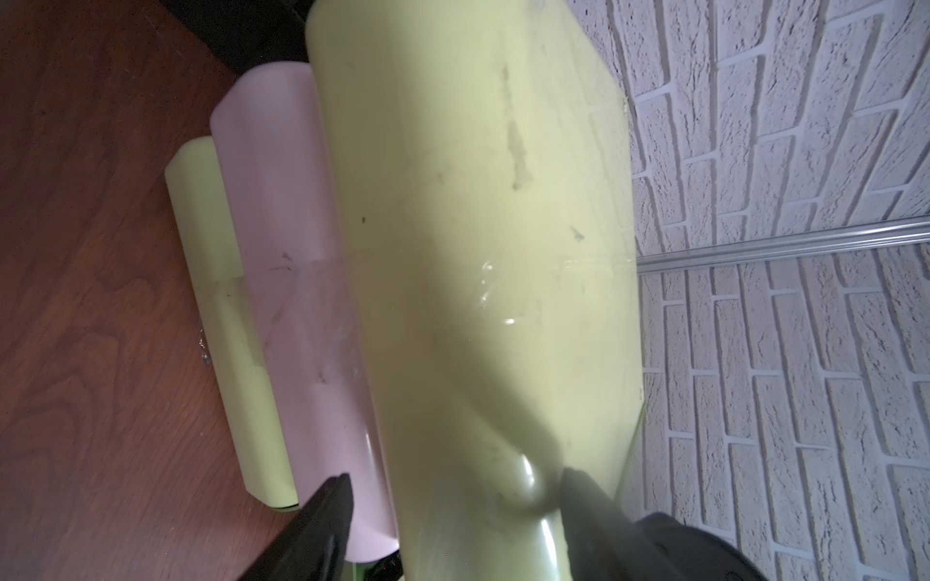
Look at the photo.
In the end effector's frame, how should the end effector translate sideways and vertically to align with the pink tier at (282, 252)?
Go 6.8 cm left and 4.5 cm up.
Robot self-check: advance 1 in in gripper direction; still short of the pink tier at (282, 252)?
yes
